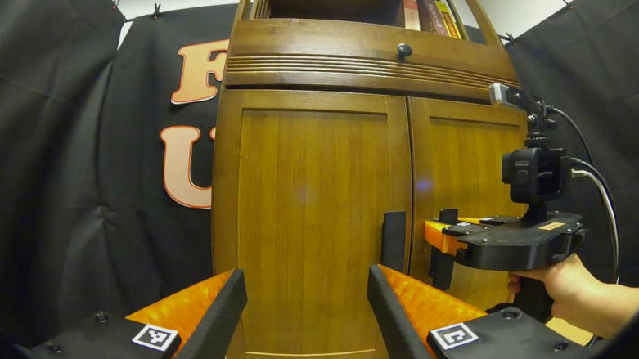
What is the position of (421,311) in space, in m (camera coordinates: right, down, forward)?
(0.046, 0.068, 0.098)

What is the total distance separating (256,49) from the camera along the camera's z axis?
34.4 centimetres

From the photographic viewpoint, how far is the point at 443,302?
0.101 meters

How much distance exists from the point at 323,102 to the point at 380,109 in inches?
3.26

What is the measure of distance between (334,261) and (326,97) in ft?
0.834

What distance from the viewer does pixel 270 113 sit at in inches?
13.15

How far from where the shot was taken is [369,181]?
0.349 meters

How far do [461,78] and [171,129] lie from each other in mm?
882

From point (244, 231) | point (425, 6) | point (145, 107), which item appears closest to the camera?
point (244, 231)

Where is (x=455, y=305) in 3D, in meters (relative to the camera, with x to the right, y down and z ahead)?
(0.063, 0.068, 0.097)

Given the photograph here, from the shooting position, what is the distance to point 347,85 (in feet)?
1.155

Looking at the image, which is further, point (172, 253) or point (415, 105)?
point (172, 253)

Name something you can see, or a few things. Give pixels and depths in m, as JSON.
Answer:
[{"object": "shoe cabinet", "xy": [306, 181], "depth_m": 0.338}]

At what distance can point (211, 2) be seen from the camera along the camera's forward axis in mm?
1016

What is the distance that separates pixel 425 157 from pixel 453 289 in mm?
272

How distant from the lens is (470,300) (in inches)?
15.23

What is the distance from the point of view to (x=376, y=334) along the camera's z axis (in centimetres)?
33.9

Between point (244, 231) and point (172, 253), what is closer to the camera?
point (244, 231)
